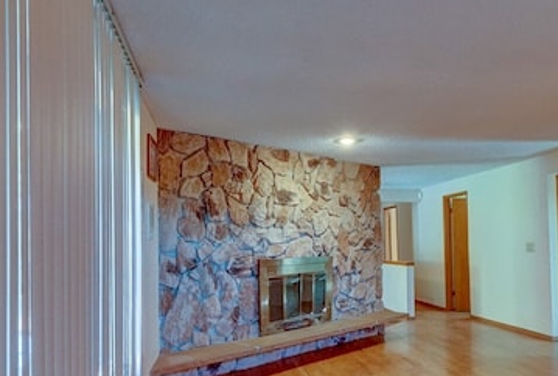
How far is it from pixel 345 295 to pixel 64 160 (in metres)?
4.33

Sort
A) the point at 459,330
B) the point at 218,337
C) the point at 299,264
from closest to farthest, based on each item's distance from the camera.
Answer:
the point at 218,337 → the point at 299,264 → the point at 459,330

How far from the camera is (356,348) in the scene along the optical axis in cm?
483

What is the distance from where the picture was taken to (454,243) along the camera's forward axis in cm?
745

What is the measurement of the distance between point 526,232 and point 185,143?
4161 millimetres

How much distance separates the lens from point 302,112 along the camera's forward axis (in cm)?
346

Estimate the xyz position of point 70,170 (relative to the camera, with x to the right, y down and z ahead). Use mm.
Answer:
(-653, -49, 1471)

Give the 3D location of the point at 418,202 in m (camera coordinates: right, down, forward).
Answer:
(2.60, 0.30, 8.47)

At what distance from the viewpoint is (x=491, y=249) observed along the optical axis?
6.16 meters

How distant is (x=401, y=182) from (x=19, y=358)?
692cm

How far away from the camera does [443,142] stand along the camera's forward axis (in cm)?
450

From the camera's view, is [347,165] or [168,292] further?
[347,165]

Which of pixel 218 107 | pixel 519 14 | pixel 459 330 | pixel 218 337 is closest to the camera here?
pixel 519 14

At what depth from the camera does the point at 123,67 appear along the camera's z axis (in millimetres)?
2360

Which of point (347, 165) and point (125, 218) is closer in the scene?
point (125, 218)

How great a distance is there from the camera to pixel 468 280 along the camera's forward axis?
716 centimetres

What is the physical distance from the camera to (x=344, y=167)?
5499mm

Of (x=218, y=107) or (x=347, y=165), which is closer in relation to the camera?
(x=218, y=107)

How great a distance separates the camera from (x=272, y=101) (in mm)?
3189

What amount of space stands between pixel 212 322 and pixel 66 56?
300 centimetres

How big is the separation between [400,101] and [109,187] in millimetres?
2060

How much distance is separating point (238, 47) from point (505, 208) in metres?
4.86

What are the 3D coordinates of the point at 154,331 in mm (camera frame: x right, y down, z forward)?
(-945, 1102, 3400)
